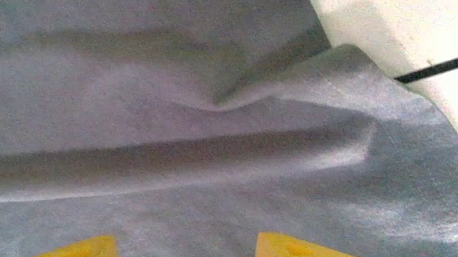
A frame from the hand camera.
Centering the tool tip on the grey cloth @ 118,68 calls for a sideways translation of 3 centimeters to the left.
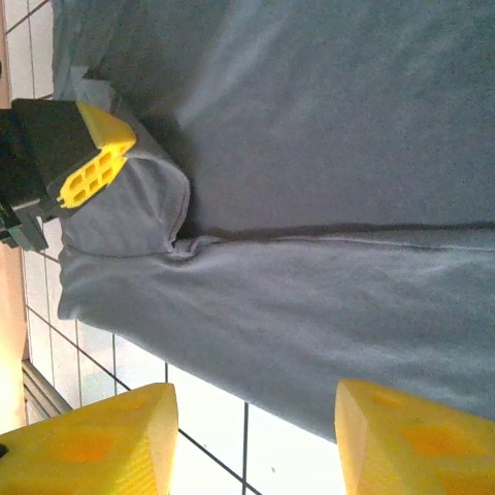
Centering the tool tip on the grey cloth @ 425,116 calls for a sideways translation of 7 centimeters to the right.
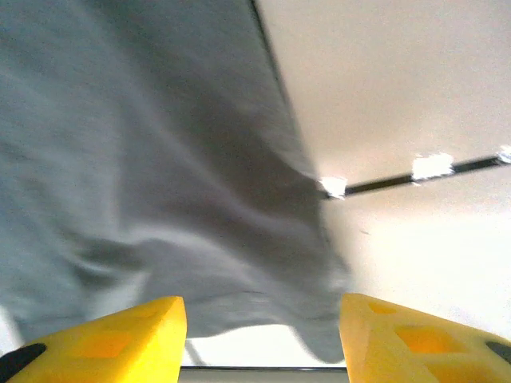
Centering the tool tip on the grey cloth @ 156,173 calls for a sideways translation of 4 centimeters to the left.
